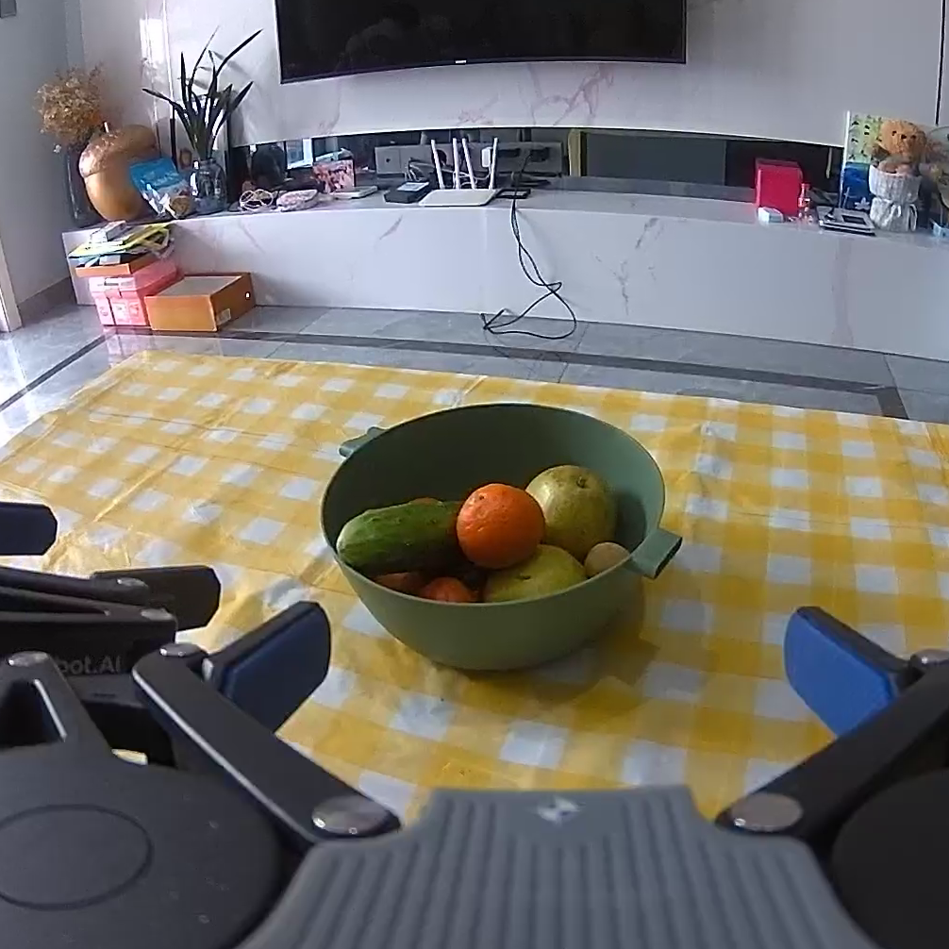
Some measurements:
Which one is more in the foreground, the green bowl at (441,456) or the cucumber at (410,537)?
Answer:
The cucumber
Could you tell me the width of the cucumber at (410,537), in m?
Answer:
0.034 meters
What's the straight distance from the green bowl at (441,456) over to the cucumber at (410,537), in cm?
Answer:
12.2 centimeters
